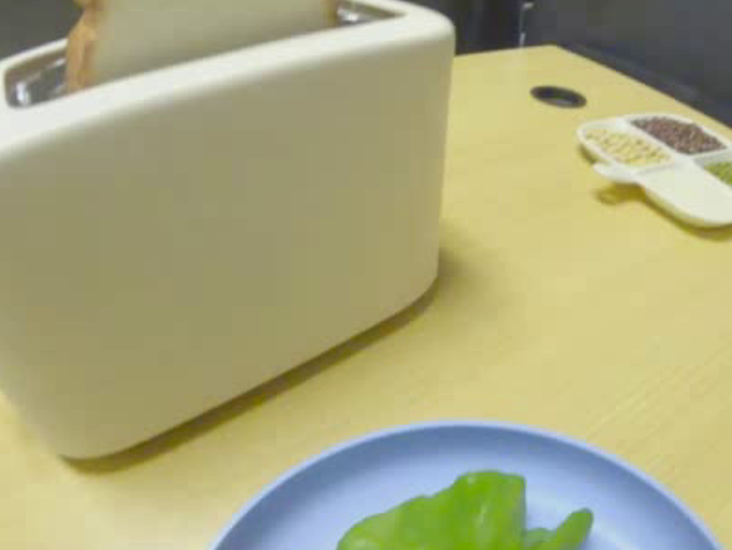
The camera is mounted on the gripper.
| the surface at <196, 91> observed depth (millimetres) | 164 |
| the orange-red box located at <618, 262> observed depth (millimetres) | orange-red box not visible |
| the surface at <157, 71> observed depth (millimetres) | 169 |
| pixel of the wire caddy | can't see any wire caddy |
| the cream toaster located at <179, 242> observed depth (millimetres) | 193 |
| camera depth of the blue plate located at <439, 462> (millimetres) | 220 |
